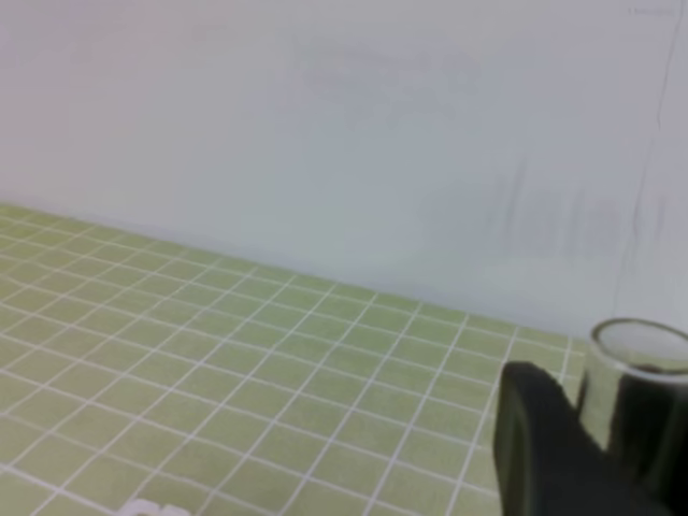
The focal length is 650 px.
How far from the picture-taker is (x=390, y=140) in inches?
23.97

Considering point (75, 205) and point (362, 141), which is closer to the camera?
point (362, 141)

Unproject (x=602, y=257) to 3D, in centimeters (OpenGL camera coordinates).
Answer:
(23.7, 1.7, -57.7)

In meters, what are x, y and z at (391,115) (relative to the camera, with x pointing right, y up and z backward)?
(0.054, 0.147, -0.598)

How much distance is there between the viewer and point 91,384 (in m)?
0.523

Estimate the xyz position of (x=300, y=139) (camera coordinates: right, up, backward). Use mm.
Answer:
(-31, 136, -647)

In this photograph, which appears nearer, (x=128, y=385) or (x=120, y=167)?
(x=128, y=385)

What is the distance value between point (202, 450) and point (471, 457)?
0.189m

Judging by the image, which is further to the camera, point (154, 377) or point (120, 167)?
point (120, 167)

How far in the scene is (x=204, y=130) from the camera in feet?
2.263

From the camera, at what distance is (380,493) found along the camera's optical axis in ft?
1.409

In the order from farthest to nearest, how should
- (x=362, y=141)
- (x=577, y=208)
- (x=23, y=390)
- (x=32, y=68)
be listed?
(x=32, y=68) > (x=362, y=141) > (x=577, y=208) > (x=23, y=390)

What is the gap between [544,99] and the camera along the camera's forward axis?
54.0 cm

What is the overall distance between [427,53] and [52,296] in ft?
1.387

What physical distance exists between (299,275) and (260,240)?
0.061 metres

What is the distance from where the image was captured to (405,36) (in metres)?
0.562

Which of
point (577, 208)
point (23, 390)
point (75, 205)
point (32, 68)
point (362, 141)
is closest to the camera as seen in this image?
point (23, 390)

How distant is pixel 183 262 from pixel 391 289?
0.768 feet

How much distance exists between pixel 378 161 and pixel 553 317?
22.0cm

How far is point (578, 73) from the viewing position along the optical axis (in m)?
0.521

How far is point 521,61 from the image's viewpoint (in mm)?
534

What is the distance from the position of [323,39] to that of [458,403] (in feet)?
1.119

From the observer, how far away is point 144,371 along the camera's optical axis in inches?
21.30
